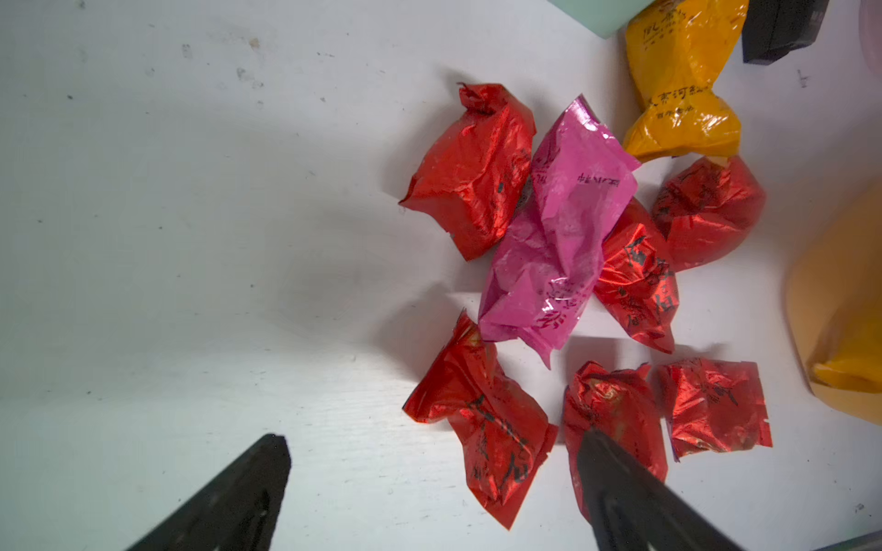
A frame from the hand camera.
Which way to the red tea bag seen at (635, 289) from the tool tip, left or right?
right
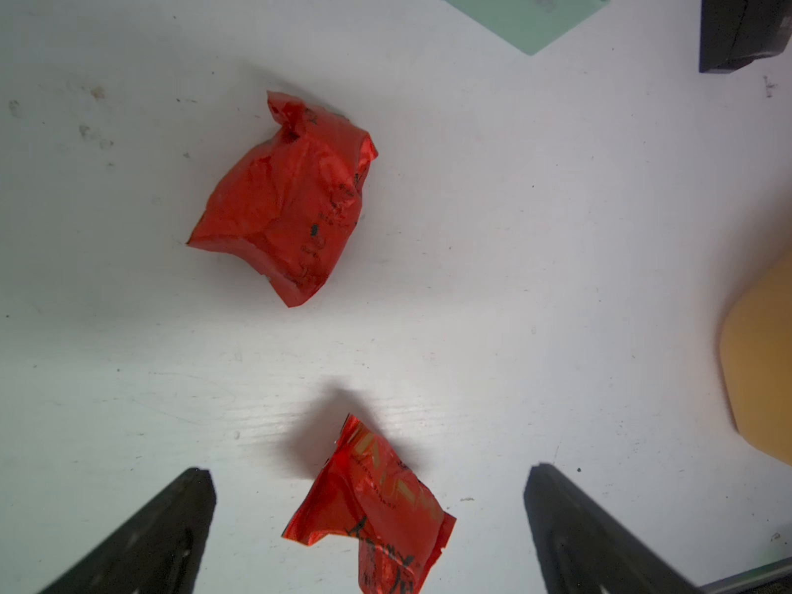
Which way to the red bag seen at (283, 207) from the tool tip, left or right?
left
